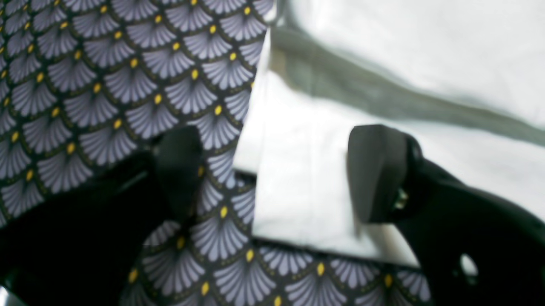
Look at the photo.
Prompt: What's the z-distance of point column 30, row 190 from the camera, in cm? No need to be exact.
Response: 13 cm

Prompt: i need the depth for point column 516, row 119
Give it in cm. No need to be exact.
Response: 14 cm

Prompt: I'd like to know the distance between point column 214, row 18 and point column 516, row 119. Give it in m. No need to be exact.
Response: 0.21 m

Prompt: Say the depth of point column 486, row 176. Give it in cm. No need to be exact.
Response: 13 cm

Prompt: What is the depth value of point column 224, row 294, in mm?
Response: 120 mm

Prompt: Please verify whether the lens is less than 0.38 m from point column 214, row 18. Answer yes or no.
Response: yes

